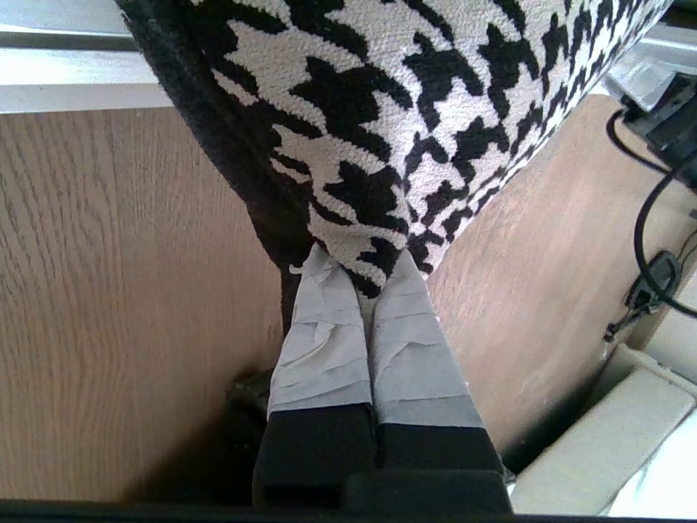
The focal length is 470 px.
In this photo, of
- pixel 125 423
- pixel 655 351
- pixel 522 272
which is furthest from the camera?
pixel 655 351

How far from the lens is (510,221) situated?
2.752 feet

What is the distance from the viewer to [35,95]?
21.4 cm

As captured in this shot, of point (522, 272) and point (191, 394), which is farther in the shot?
point (522, 272)

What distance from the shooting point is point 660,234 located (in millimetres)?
1545

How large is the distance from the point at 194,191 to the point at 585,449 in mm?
1754

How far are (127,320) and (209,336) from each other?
0.300 ft

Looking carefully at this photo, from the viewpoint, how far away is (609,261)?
4.591 ft

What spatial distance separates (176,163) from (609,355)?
2.167 metres

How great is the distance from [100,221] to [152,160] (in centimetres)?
5.8

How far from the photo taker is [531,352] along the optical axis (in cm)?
131.4

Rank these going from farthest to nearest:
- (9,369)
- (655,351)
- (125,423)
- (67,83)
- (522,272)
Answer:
(655,351), (522,272), (125,423), (9,369), (67,83)

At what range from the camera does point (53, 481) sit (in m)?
0.390

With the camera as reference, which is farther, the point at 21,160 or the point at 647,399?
the point at 647,399

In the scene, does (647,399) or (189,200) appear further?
(647,399)

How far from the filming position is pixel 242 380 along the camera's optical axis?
512 millimetres

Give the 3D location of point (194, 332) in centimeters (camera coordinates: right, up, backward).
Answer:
(-14.6, -6.7, -43.5)

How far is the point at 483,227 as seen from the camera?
0.771 meters

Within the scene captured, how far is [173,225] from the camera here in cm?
37.0

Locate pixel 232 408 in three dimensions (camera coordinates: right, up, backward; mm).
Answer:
(-128, -162, -507)

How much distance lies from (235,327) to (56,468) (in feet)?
0.649

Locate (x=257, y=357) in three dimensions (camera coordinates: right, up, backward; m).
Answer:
(-0.101, -0.106, -0.514)

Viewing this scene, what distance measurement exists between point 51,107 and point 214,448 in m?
0.425
